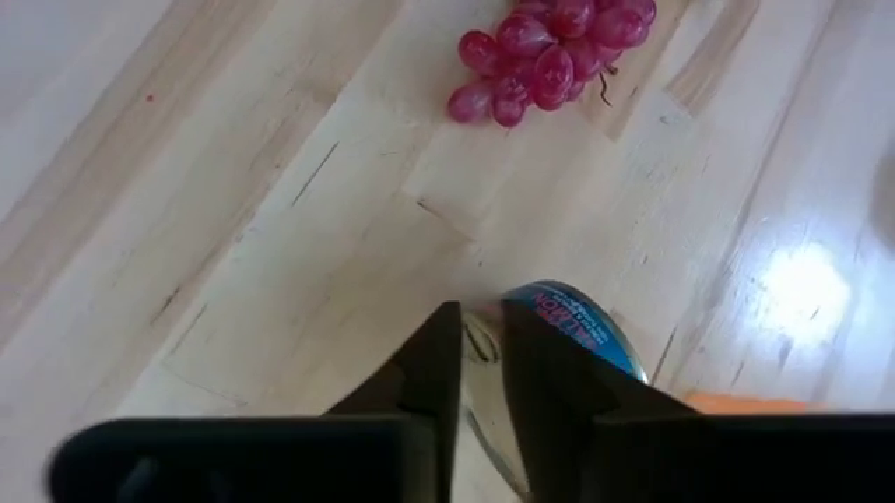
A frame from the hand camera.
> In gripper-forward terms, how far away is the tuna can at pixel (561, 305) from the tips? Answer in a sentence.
Counting only the direction the gripper points, the tuna can at pixel (561, 305) is ahead of the jaw tips by 5.1 cm.
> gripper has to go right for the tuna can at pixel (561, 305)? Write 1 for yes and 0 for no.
1
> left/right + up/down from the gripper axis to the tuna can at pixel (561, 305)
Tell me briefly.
Move the gripper 3.1 cm right and 2.2 cm down.
